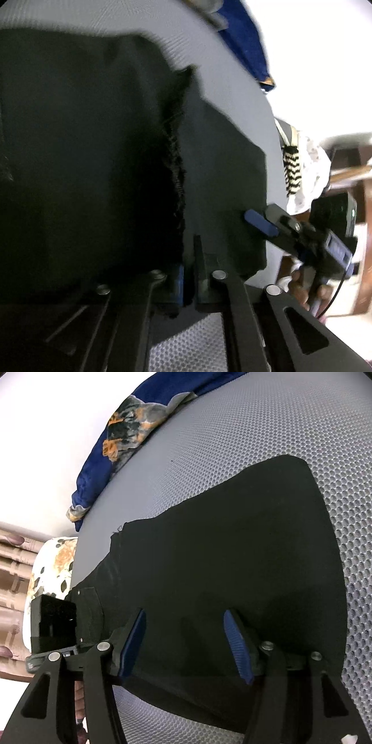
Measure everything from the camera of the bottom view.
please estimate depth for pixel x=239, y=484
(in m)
Around 0.150 m.
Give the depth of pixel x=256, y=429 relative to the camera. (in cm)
Close to 15.2 cm.
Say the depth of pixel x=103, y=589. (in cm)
Pixel x=103, y=589 sits about 28.1 cm away.
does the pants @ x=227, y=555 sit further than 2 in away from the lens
Yes.
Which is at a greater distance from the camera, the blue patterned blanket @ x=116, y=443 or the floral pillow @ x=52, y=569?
It would be the floral pillow.
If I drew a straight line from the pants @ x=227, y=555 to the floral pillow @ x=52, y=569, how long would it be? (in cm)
Straight line: 80.9 cm.
